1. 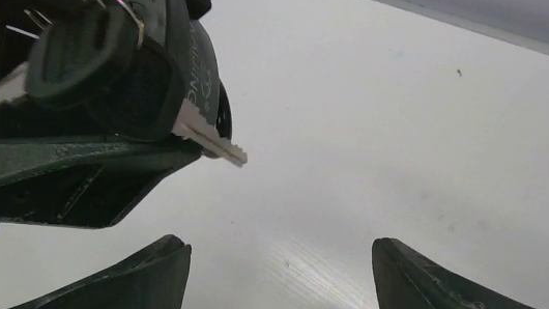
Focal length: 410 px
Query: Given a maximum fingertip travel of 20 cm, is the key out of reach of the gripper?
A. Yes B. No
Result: B
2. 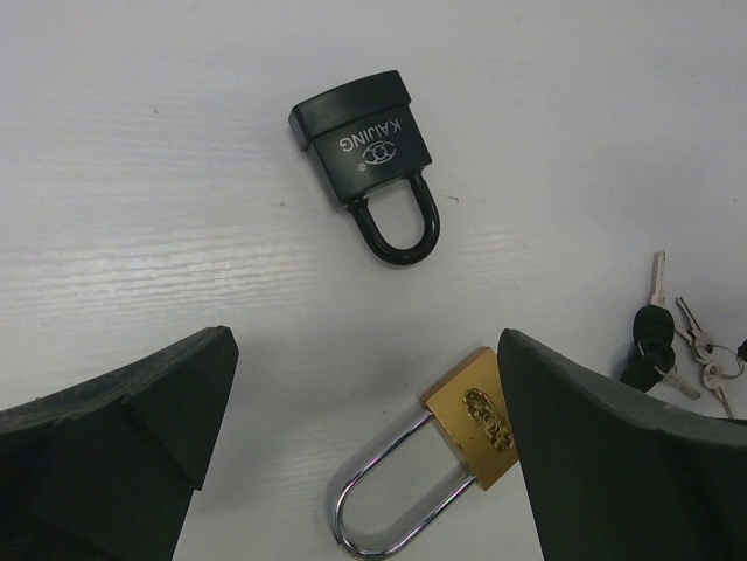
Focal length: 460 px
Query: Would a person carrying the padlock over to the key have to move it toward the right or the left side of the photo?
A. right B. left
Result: A
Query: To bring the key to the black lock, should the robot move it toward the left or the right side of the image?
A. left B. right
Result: A
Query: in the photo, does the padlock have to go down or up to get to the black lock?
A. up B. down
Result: A
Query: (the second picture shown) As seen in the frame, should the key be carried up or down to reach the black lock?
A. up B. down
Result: A
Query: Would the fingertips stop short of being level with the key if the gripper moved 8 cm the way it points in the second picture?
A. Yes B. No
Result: B
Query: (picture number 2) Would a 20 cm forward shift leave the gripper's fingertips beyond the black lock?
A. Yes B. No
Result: A
